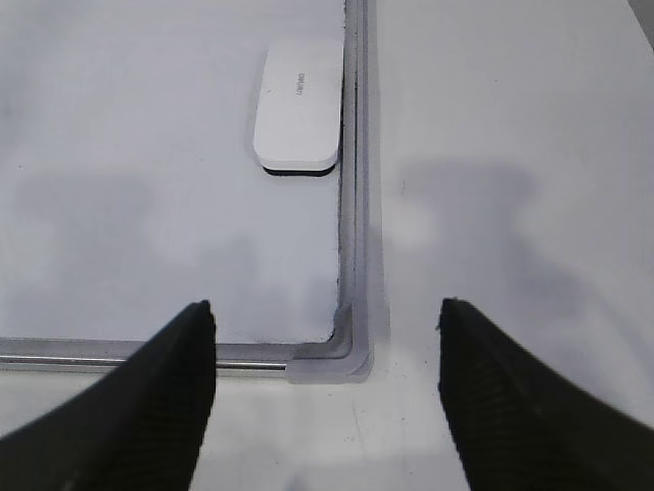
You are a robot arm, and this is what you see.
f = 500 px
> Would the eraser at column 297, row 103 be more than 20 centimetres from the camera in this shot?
yes
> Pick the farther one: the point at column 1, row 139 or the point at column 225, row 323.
the point at column 1, row 139
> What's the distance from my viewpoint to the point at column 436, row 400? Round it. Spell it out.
twenty-eight centimetres
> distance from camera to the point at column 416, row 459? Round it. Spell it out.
twenty-seven centimetres
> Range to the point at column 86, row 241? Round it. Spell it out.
thirty-five centimetres
